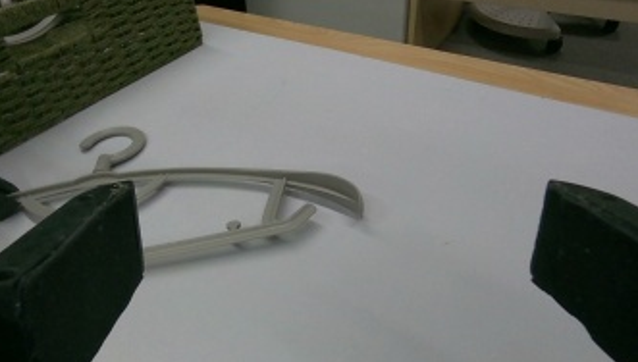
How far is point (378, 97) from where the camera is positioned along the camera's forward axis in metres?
0.434

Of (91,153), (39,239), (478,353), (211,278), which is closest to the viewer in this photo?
(39,239)

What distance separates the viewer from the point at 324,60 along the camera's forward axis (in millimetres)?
503

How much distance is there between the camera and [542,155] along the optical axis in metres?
0.353

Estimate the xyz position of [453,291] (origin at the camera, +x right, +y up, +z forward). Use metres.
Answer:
(0.083, -0.068, 0.264)

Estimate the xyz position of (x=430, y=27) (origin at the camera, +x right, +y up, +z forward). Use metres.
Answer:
(0.438, 0.604, 1.652)

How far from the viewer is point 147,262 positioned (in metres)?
0.285

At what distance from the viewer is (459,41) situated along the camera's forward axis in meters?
1.832

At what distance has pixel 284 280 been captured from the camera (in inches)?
10.82

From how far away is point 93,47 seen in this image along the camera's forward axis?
43.7cm

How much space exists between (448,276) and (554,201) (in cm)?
19.7

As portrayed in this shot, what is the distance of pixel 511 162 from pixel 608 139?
0.298 feet

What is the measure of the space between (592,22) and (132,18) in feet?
6.625

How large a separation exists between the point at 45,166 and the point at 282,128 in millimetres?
226

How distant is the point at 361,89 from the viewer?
17.59 inches

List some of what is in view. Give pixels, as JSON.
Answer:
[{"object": "hanger", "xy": [209, 176]}]

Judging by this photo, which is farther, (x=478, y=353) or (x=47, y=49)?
(x=47, y=49)

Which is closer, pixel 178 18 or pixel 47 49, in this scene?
pixel 47 49
